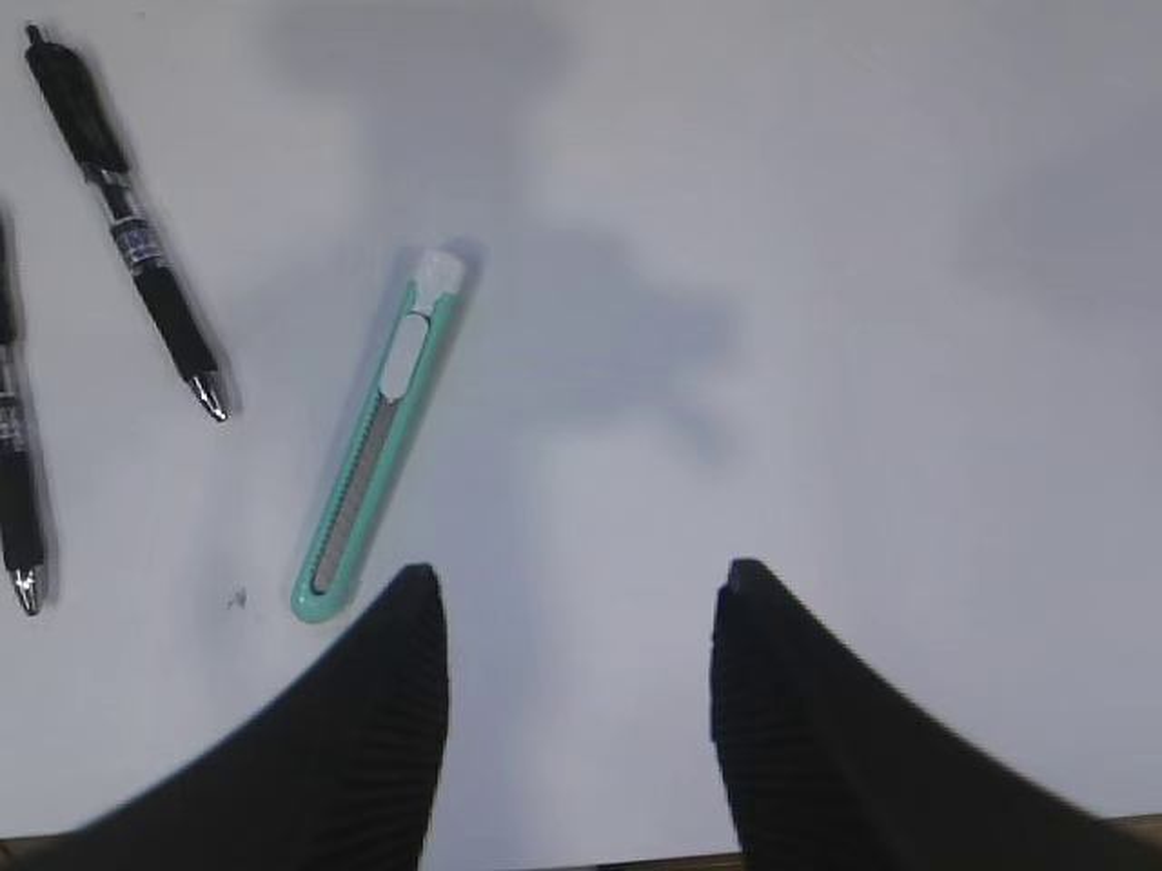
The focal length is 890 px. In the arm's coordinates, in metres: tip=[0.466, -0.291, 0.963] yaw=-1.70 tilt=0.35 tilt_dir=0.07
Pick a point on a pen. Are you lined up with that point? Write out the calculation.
Pen: pixel (62, 77)
Where the gripper would land: (604, 434)
Error right in the image ~ -0.179 m
Error up in the image ~ 0.117 m
Image right, in the arm's axes = (cos(yaw), sin(yaw)) = (cos(-1.70), sin(-1.70)) = (-0.129, -0.992)
Image up, in the arm's axes = (-sin(yaw), cos(yaw)) = (0.992, -0.129)
Move = error right * image right + error up * image up = -0.179 * (-0.129, -0.992) + 0.117 * (0.992, -0.129) = (0.139, 0.162) m
Target = tip + move = (0.466, -0.291) + (0.139, 0.162) = (0.605, -0.129) m
Length of the move = sqrt(0.139**2 + 0.162**2) = 0.213 m
Lined up (within 0.02 m)? 0.213 >= 0.02, so no
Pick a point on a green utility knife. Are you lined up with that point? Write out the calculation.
Green utility knife: pixel (389, 416)
Where the gripper would land: (604, 434)
Error right in the image ~ -0.069 m
Error up in the image ~ 0.006 m
Image right, in the arm's axes = (cos(yaw), sin(yaw)) = (cos(-1.70), sin(-1.70)) = (-0.129, -0.992)
Image up, in the arm's axes = (-sin(yaw), cos(yaw)) = (0.992, -0.129)
Move = error right * image right + error up * image up = -0.069 * (-0.129, -0.992) + 0.006 * (0.992, -0.129) = (0.015, 0.068) m
Target = tip + move = (0.466, -0.291) + (0.015, 0.068) = (0.481, -0.223) m
Length of the move = sqrt(0.015**2 + 0.068**2) = 0.070 m
Lined up (within 0.02 m)? 0.070 >= 0.02, so no
